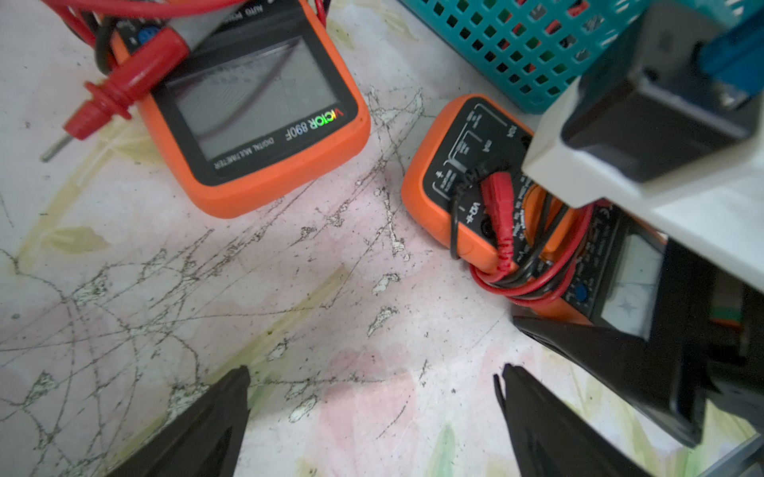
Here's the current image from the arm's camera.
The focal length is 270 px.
If I flick the orange multimeter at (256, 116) sideways toward whichever left-or-right border of the image is closest, does it go right or left?

Left

If the camera pans steadily, which direction, right or left, makes the orange multimeter drop out of view soonest?

Right

